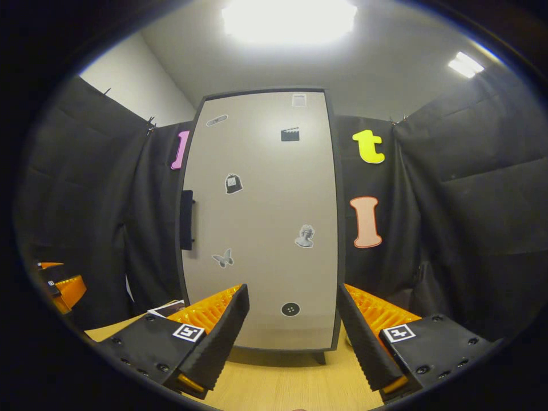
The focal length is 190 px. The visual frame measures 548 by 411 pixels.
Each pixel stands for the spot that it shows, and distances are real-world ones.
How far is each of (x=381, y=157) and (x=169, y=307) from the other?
54.32 inches

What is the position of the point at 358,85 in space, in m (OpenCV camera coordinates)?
(0.966, -1.686, 1.593)

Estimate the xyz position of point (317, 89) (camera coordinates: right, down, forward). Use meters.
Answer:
(0.115, -0.389, 0.422)

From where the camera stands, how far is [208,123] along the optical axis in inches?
17.54

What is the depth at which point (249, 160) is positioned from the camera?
40.7cm

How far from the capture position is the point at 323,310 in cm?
34.1

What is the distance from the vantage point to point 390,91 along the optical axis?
147.2 cm

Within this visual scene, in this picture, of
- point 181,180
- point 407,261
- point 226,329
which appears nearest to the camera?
point 226,329

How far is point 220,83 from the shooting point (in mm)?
1795

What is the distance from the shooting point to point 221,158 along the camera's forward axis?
0.418m

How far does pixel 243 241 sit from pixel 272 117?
352 millimetres

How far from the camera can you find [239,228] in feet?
1.268

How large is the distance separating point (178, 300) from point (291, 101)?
4.137ft

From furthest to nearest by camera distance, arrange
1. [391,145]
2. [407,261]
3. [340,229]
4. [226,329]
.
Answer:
1. [391,145]
2. [407,261]
3. [340,229]
4. [226,329]

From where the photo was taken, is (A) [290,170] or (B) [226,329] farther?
(A) [290,170]

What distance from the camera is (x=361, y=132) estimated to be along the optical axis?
0.968 meters

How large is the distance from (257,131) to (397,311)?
1.509 ft

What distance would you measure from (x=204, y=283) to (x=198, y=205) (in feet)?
0.692

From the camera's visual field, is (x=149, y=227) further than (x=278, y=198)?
Yes

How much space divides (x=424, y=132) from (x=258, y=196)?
2.935 ft

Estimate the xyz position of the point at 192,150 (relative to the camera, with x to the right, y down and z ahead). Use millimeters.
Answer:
(-224, -167, 437)

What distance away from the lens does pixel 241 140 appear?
16.49 inches

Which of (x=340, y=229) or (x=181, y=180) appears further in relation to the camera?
(x=181, y=180)
